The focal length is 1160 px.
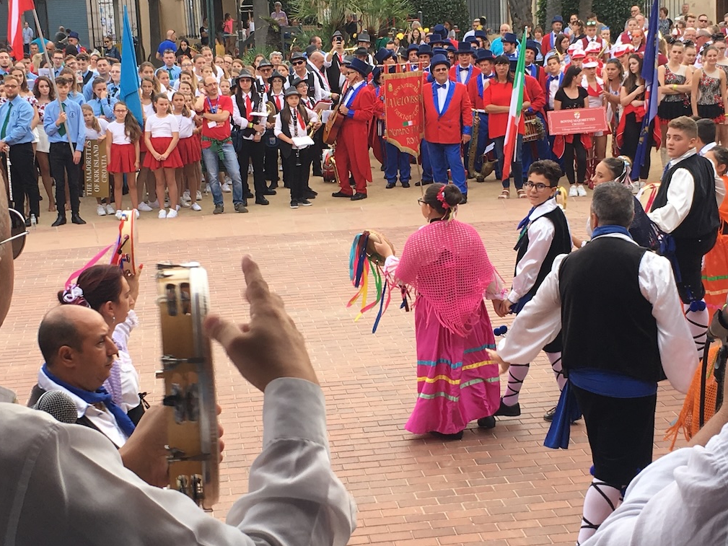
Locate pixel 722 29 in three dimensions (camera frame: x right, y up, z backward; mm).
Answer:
(7087, 4819, -22769)

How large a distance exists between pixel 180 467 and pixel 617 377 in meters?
3.95

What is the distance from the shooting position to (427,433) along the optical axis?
25.6 feet

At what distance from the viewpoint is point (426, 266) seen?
7367 mm

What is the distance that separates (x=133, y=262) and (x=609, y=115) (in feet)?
39.6

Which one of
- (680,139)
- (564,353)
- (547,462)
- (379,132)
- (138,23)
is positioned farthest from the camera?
(138,23)

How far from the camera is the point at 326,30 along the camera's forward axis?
28.2 m

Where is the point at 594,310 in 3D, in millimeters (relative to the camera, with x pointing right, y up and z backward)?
(1100, -179, -5543)

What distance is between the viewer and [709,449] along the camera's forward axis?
171 cm

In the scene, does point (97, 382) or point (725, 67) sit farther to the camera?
point (725, 67)

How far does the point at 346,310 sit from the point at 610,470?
224 inches

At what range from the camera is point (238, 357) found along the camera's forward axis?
1872 mm

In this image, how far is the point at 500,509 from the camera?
655cm

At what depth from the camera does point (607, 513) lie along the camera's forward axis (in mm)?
5558

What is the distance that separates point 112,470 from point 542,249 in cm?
598

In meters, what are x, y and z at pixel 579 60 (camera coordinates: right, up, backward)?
(3.55, 3.49, -18.99)

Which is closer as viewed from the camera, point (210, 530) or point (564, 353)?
point (210, 530)

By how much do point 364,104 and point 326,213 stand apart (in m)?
2.10

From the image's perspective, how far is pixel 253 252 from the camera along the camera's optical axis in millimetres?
13777

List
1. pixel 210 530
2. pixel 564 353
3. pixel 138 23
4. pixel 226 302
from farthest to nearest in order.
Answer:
pixel 138 23 > pixel 226 302 > pixel 564 353 > pixel 210 530

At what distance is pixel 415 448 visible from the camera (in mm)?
7591

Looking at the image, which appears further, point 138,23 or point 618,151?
point 138,23

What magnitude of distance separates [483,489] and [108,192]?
10480mm
